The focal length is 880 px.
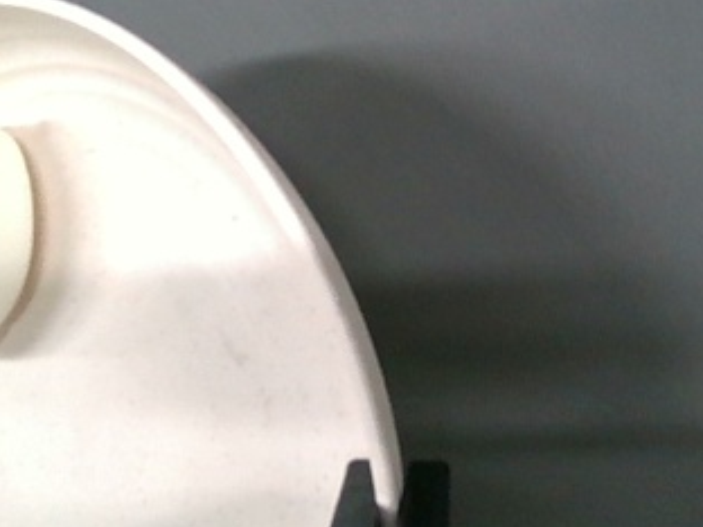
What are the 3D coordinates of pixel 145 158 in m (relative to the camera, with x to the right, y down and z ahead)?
(-0.045, -0.023, 0.195)

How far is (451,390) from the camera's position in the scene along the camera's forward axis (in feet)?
0.802

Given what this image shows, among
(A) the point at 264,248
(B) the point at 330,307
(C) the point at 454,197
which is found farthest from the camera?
(C) the point at 454,197

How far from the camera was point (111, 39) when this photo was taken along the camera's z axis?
17.2 centimetres

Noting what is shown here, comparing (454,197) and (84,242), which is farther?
(454,197)

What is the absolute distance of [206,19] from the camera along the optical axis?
0.810 ft

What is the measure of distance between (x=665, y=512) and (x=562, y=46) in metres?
0.125

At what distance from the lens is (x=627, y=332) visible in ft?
0.719

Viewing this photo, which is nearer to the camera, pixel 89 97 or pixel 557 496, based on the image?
pixel 89 97

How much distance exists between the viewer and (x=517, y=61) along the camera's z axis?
0.699 feet

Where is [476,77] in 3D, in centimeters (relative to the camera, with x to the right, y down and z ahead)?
(3.2, -4.7, 21.8)

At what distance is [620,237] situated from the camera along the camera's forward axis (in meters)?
0.214

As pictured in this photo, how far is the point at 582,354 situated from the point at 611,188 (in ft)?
0.148

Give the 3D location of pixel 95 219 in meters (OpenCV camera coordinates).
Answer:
(-0.058, -0.010, 0.206)

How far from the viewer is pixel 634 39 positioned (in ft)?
0.656

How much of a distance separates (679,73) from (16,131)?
0.157m

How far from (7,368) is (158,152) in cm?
7.3

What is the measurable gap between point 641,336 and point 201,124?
0.395ft

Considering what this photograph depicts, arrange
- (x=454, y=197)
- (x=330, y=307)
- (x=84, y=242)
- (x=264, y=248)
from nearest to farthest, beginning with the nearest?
(x=330, y=307), (x=264, y=248), (x=84, y=242), (x=454, y=197)

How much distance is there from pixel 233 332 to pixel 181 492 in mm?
41

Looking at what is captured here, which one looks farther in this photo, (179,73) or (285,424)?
(285,424)

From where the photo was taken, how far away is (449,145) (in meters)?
0.226

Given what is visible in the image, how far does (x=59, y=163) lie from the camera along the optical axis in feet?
0.681
